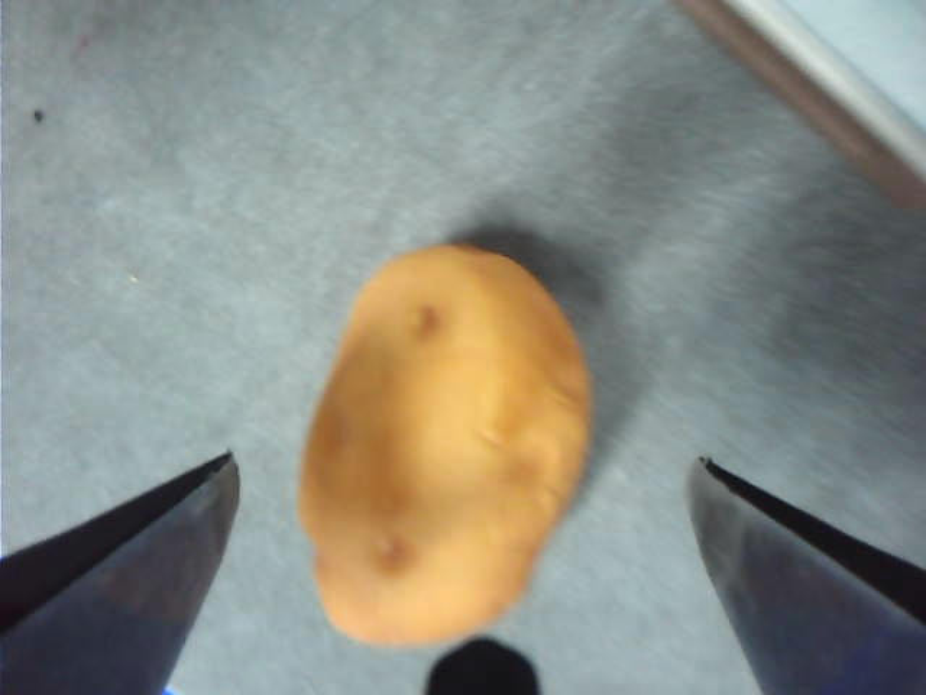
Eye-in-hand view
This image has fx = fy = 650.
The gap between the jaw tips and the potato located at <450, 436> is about 9 mm.
